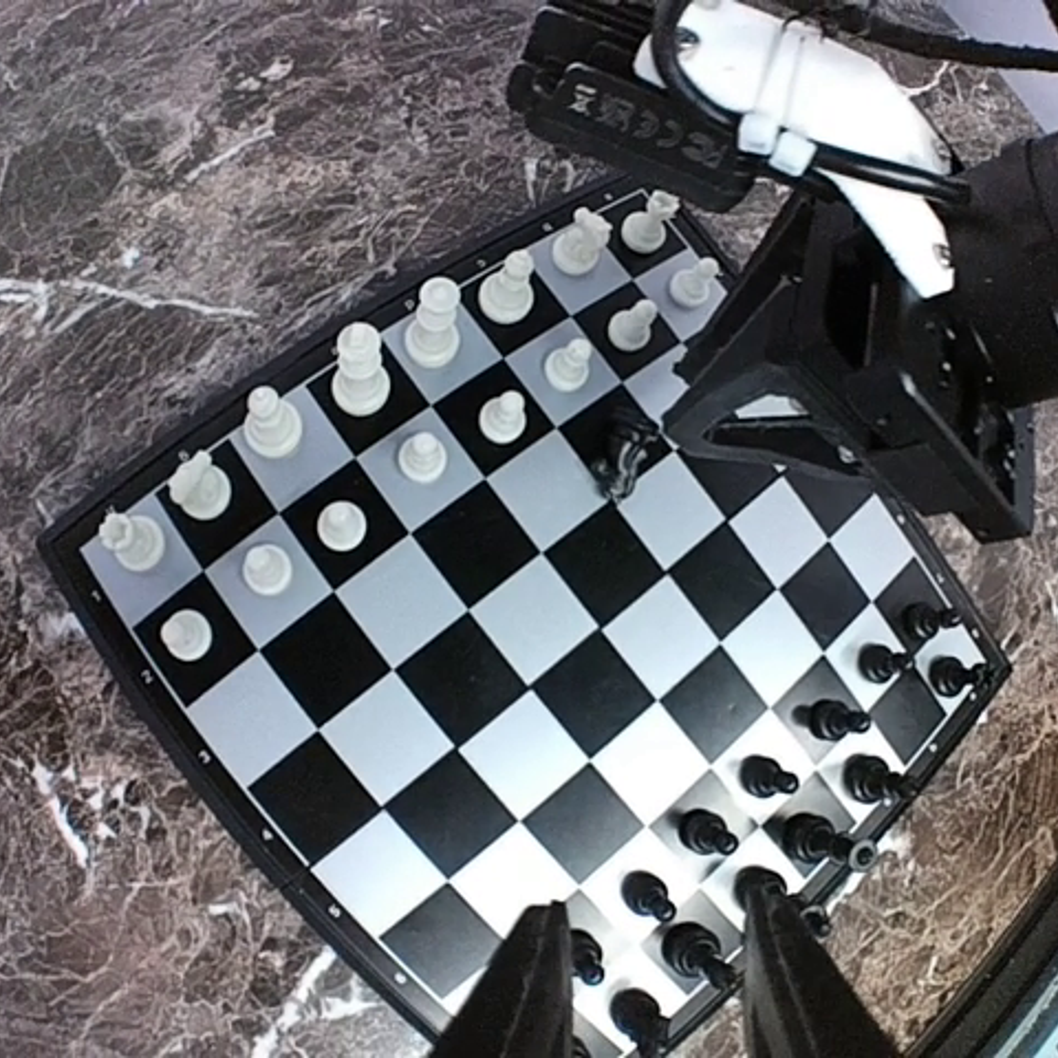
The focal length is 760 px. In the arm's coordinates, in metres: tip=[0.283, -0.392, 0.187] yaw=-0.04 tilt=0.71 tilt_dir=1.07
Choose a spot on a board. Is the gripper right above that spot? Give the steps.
Board: pixel (470, 726)
Where the gripper would land: (485, 792)
Offset right in the picture ≈ -0.004 m
Offset up in the picture ≈ 0.022 m
Picture right, in the arm's axes = (cos(yaw), sin(yaw)) = (cos(-0.04), sin(-0.04)) = (0.999, -0.040)
Picture up, in the arm's axes = (-sin(yaw), cos(yaw)) = (0.040, 0.999)
Move = offset right · picture right + offset up · picture up = -0.004 · (0.999, -0.040) + 0.022 · (0.040, 0.999) = (-0.003, 0.022) m
Goal = tip + move = (0.283, -0.392) + (-0.003, 0.022) = (0.280, -0.370) m
Length of the move = √((-0.003)² + 0.022²) = 0.022 m
Lined up (within 0.02 m)? 0.022 ≥ 0.02, so no
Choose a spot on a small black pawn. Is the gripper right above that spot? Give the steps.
Small black pawn: pixel (832, 717)
Where the gripper would land: (485, 792)
Offset right in the picture ≈ 0.128 m
Offset up in the picture ≈ 0.021 m
Picture right, in the arm's axes = (cos(yaw), sin(yaw)) = (cos(-0.04), sin(-0.04)) = (0.999, -0.040)
Picture up, in the arm's axes = (-sin(yaw), cos(yaw)) = (0.040, 0.999)
Move = offset right · picture right + offset up · picture up = 0.128 · (0.999, -0.040) + 0.021 · (0.040, 0.999) = (0.129, 0.016) m
Goal = tip + move = (0.283, -0.392) + (0.129, 0.016) = (0.412, -0.376) m
Length of the move = √(0.129² + 0.016²) = 0.130 m
Lined up (within 0.02 m)? 0.130 ≥ 0.02, so no
